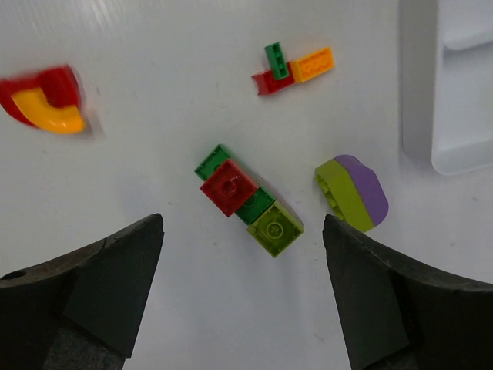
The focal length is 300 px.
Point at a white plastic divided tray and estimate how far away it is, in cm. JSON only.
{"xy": [447, 85], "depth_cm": 25.3}
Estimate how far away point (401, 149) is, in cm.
27.3
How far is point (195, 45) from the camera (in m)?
0.223
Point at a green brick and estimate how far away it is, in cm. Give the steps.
Position in the image: (276, 229)
Endpoints: (261, 244), (291, 213)
Span in pixels = sqrt((291 - 261)^2 + (244 - 213)^2) = 43 px
Actual span: about 3.4 cm
Depth = focal length * actual span / span in pixels = 300 * 3.4 / 43 = 23.7 cm
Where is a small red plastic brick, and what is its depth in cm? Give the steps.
Position in the image: (229, 186)
Endpoints: (214, 171), (244, 202)
Span in pixels = sqrt((244 - 214)^2 + (202 - 171)^2) = 43 px
Actual span: about 3.2 cm
Depth = focal length * actual span / span in pixels = 300 * 3.2 / 43 = 22.3 cm
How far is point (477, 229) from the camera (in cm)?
31.8
